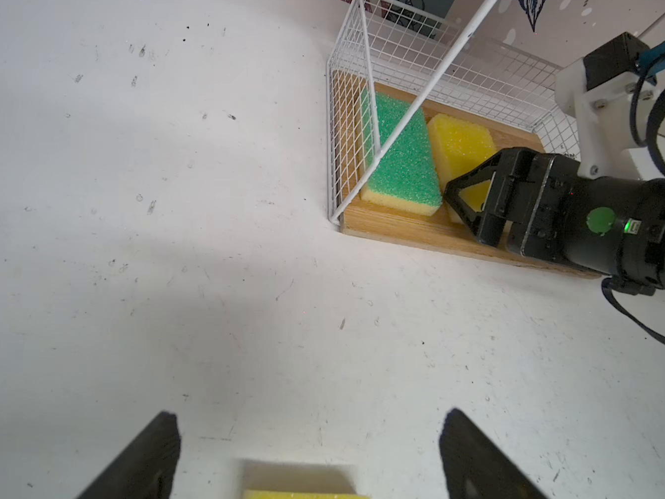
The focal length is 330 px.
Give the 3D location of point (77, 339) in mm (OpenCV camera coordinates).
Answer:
(-146, 48, 184)

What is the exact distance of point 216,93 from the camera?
0.30 metres

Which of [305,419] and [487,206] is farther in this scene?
[487,206]

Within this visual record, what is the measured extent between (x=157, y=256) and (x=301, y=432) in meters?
0.14

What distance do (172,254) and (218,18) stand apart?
0.859ft

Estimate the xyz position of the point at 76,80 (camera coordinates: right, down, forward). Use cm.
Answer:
(-20.5, -12.6, 24.7)

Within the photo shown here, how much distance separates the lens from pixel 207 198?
0.25m

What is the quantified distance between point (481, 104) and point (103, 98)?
446 millimetres

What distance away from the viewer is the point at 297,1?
407 millimetres

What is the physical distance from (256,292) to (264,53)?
24.9 cm

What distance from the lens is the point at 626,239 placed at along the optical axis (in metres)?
0.20

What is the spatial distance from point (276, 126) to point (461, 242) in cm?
19.6

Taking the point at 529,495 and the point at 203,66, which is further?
the point at 203,66

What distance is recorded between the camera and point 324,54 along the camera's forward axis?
382mm

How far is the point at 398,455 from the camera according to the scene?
228 millimetres

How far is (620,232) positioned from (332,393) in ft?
0.63

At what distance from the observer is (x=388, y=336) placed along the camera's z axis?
0.854 feet

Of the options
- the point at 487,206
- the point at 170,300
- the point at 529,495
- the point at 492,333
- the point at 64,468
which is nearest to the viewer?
the point at 529,495

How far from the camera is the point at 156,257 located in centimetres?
21.8

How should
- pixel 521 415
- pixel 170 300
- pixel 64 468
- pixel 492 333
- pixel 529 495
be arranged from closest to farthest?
pixel 529 495 → pixel 64 468 → pixel 170 300 → pixel 521 415 → pixel 492 333

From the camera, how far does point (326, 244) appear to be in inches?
10.75

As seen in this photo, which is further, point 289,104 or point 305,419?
point 289,104

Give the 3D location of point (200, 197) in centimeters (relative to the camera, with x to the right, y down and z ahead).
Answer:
(-10.1, -3.8, 24.8)
